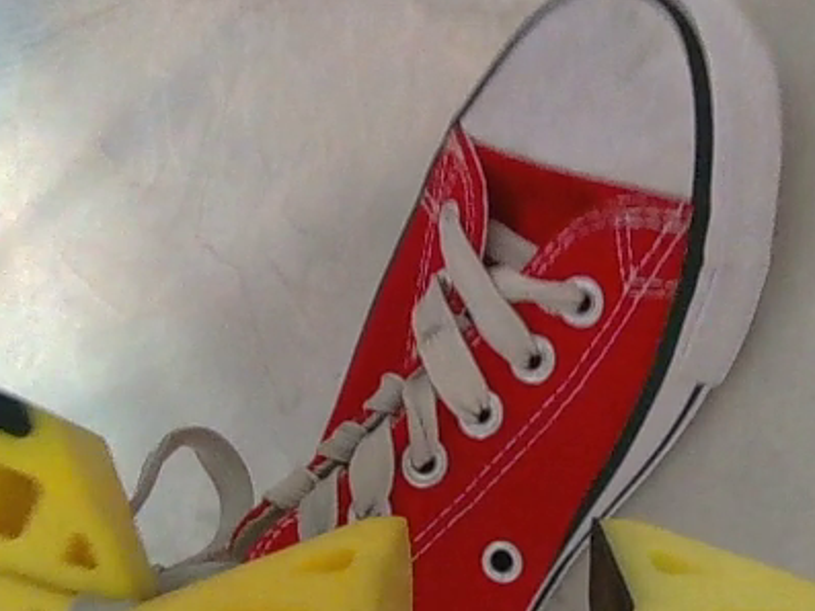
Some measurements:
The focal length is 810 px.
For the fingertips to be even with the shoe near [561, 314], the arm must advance 0.074 metres.
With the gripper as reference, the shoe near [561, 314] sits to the right.
